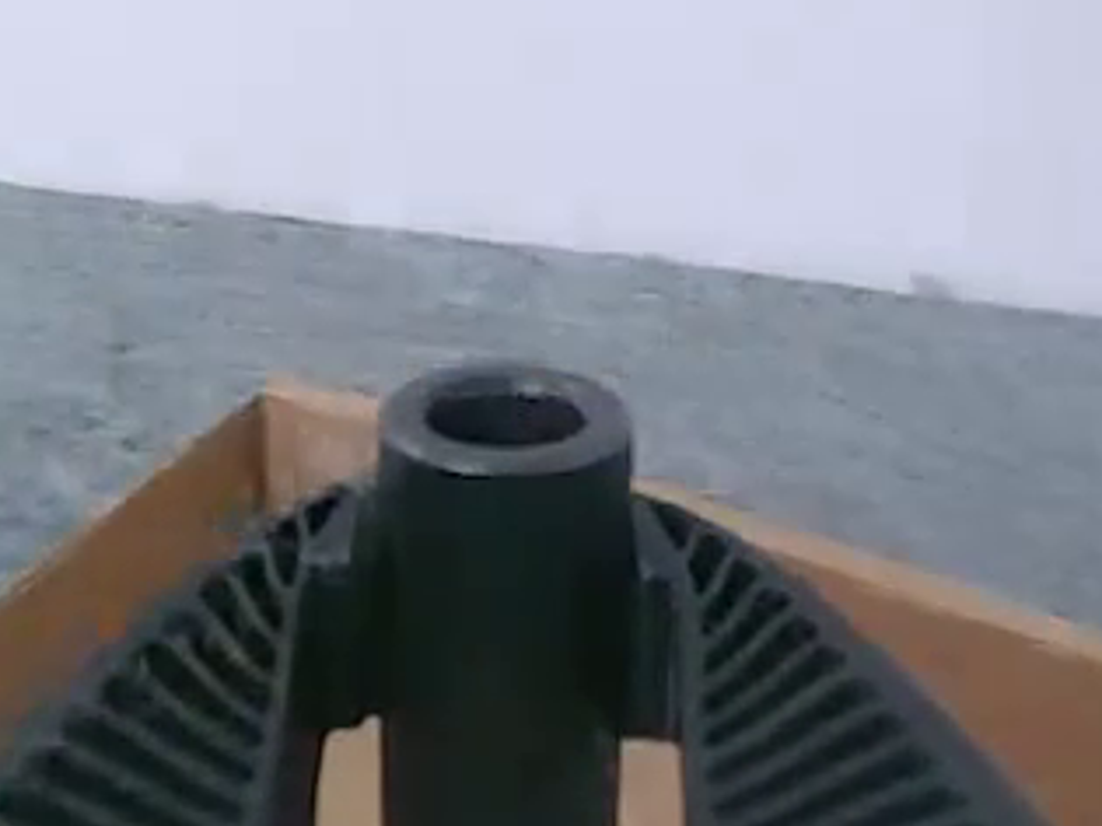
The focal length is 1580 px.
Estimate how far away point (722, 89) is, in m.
0.415
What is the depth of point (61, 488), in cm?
35.0
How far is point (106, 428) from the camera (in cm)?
37.0
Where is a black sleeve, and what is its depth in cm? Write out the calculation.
Position in the image: (498, 656)
Opposite edges: (351, 631), (634, 631)
Apparent size = 634 - 351 = 283 px
True size: about 2.1 cm
Depth = focal length * true size / apparent size = 1580 * 2.1 / 283 = 11.7 cm
